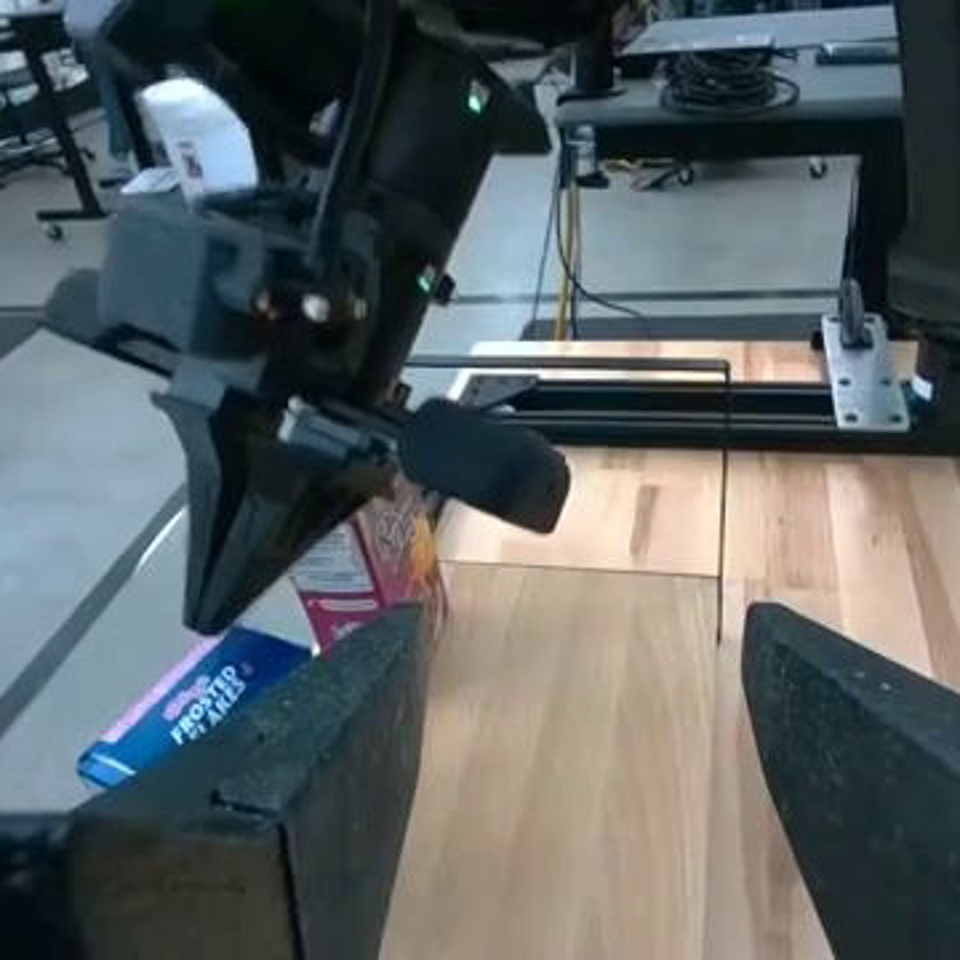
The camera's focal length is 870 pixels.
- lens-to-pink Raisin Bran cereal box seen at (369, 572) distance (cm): 38.0
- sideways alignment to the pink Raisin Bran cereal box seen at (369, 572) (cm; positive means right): -7.2
